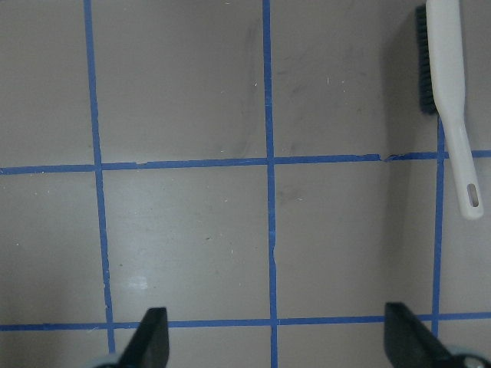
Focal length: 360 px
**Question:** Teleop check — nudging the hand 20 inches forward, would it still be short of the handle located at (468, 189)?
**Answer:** no

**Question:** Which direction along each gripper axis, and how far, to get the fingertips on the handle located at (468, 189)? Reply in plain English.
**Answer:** It's 9.7 inches right, 1.0 inches up and 10.4 inches forward in the gripper's frame.

